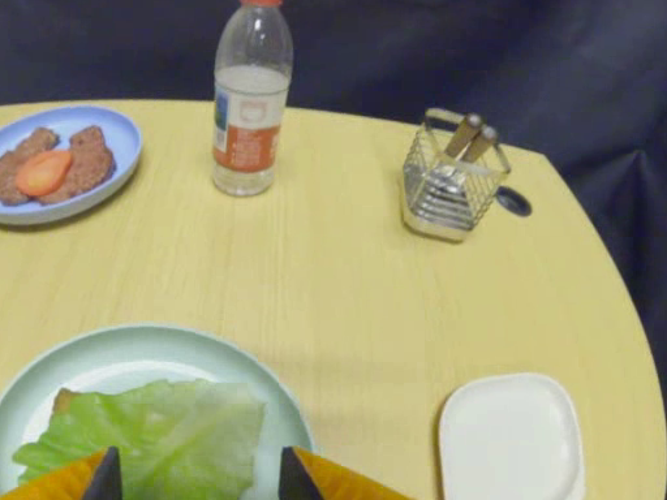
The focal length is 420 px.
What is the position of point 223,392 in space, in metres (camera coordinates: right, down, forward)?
(-0.063, 0.099, 0.232)

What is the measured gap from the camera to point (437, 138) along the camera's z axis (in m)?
0.362

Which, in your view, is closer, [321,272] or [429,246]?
[321,272]

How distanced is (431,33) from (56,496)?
743 millimetres

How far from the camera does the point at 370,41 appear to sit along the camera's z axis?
58.6 cm

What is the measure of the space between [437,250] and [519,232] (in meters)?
0.137

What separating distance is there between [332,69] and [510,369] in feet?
1.795

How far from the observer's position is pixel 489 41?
596 millimetres

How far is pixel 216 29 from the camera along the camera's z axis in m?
0.529

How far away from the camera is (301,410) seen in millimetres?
224

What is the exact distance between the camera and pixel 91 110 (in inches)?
15.79

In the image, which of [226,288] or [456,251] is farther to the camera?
[456,251]

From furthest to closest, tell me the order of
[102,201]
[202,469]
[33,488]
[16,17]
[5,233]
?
[16,17] → [102,201] → [5,233] → [202,469] → [33,488]

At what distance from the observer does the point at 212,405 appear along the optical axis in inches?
8.72

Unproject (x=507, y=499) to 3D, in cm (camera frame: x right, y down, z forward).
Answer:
(15.0, 19.9, 23.6)

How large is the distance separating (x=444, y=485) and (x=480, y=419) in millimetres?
65

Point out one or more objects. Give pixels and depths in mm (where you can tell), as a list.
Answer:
- water bottle (252, 93)
- wire holder (450, 177)
- pale green plate (145, 349): 241 mm
- green lettuce leaf (163, 464): 181 mm
- small white tray (511, 447): 268 mm

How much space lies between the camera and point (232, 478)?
195 mm
